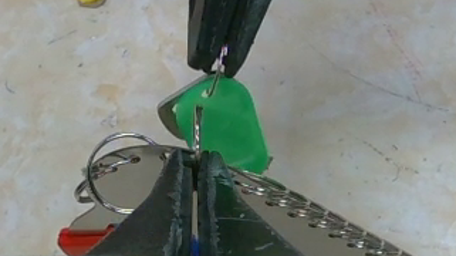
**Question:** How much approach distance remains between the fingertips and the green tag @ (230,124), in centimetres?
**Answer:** It's 1.2 cm.

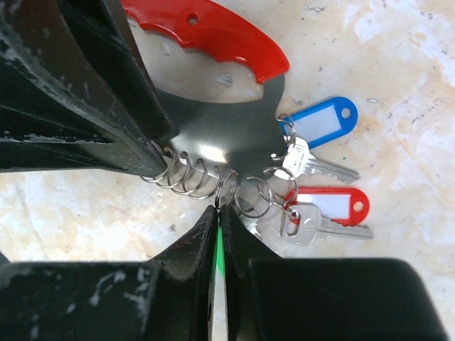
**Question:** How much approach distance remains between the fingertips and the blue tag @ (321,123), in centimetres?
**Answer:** It's 4.1 cm.

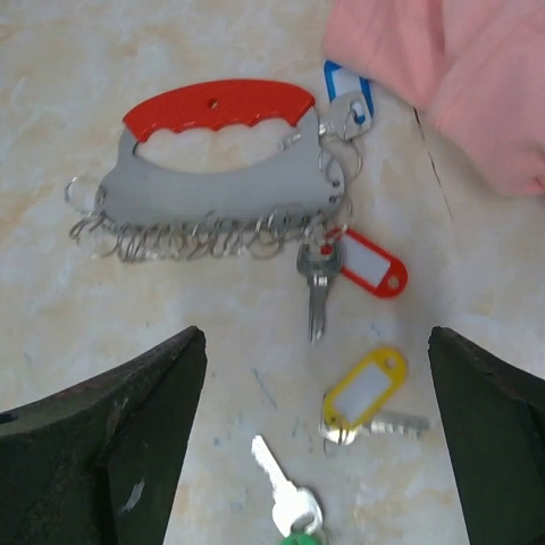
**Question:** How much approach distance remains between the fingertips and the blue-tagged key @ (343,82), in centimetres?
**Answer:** It's 15.4 cm.

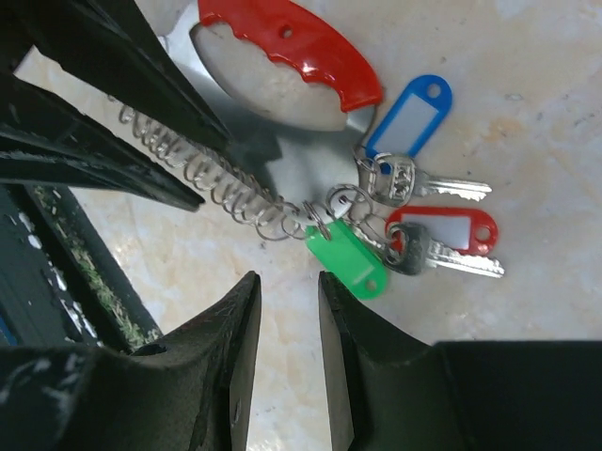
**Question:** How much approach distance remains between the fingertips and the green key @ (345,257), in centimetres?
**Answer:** It's 2.4 cm.

